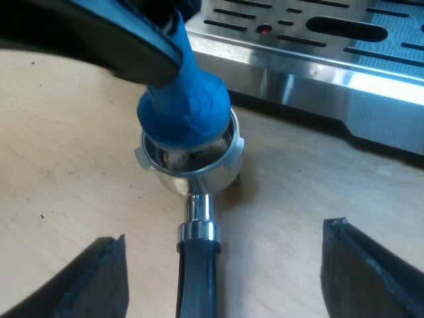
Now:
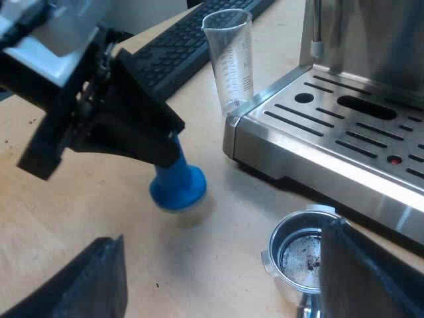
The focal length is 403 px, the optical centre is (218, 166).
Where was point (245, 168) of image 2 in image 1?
[122, 76]
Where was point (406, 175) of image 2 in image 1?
[277, 42]
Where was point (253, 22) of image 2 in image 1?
out of view
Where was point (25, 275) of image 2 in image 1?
out of view
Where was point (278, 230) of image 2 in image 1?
hidden
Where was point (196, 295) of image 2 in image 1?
[87, 216]
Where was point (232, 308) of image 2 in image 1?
[127, 218]
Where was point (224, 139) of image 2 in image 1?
hidden
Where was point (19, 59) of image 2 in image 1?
out of view
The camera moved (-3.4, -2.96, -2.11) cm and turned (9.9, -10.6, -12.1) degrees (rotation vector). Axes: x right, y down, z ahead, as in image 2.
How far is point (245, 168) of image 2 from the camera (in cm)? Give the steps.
Match in image 1: (122, 76)
Lens distortion: small
With the camera's turn undone = (122, 76) rotated by (-9.9, 10.6, 12.1) degrees = (212, 138)
Disparity in x = 212 - 245 = -33 px
Pixels from centre = 212 - 218 = -6 px
Depth = (focal length * move right - pixels from centre * move ahead) / disparity = (403 * (-3.4) - (-6) * (-2.11)) / (-33) = (-1370.2 - 12.66) / (-33) = -1382.86 / (-33) = 41.9 cm
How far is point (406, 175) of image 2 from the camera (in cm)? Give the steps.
Match in image 1: (277, 42)
Lens distortion: small
With the camera's turn undone = (277, 42) rotated by (-9.9, 10.6, 12.1) degrees = (371, 134)
Disparity in y = 134 - 175 = -41 px
Pixels from centre = 134 - 166 = -32 px
Depth = (focal length * move down - pixels from centre * move ahead) / disparity = (403 * (-2.96) - (-32) * (-2.11)) / (-41) = (-1192.88 - 67.52) / (-41) = -1260.4 / (-41) = 30.7 cm
